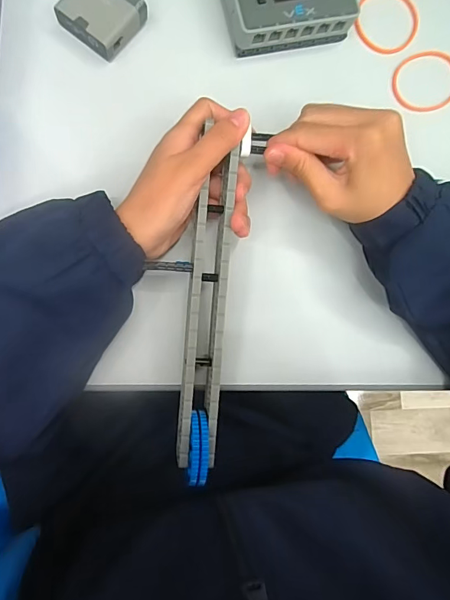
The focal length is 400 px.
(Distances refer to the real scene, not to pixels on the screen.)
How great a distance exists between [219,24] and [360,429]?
445 millimetres

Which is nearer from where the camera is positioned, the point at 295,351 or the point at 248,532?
the point at 248,532

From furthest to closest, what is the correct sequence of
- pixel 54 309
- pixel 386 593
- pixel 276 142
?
1. pixel 276 142
2. pixel 54 309
3. pixel 386 593

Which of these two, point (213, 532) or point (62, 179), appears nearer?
point (213, 532)

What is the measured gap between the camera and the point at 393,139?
0.881ft

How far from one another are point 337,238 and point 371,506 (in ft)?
0.629

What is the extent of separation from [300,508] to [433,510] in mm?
82

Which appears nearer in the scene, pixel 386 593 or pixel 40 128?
pixel 386 593

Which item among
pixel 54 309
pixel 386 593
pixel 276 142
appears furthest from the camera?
pixel 276 142

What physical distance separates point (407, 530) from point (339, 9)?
369mm

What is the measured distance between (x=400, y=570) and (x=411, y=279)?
0.174m

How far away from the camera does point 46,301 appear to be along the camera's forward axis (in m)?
0.245

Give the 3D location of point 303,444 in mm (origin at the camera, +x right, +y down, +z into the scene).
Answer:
(74, 138, 420)

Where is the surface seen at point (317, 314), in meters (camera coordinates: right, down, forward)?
(0.074, 0.010, 0.342)

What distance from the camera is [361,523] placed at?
0.846 feet

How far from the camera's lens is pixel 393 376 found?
36.0cm

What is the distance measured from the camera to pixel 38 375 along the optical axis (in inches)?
10.24

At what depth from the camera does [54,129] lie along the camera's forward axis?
1.002 feet

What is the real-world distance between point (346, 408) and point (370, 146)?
1.066 ft

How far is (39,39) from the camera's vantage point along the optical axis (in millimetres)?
302

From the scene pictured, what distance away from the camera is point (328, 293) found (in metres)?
0.343

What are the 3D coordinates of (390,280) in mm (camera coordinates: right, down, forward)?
(119, -16, 310)

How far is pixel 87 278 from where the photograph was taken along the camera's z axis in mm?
251
